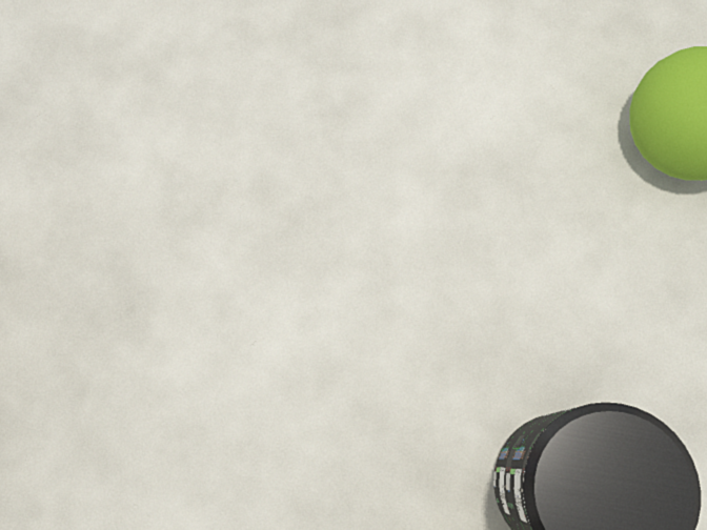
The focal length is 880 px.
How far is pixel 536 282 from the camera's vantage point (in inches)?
19.65

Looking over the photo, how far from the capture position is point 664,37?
528 mm

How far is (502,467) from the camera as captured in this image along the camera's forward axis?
0.445 meters

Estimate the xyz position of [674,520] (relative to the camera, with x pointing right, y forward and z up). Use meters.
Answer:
(0.132, 0.365, -0.105)

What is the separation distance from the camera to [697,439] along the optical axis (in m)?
0.478

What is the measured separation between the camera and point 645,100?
1.540ft

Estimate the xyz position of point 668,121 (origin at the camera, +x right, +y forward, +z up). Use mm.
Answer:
(163, 458, 74)

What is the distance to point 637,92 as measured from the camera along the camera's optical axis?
0.481 m

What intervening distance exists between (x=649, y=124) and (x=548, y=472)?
202 mm

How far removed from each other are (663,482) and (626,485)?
0.60 inches

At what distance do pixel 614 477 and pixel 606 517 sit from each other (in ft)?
0.055

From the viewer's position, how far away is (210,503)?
47.9cm

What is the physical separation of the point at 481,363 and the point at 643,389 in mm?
89

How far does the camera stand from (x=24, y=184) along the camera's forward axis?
521 mm

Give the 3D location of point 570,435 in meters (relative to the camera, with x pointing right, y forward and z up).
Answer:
(0.092, 0.373, -0.072)

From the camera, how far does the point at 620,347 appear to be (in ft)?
1.608
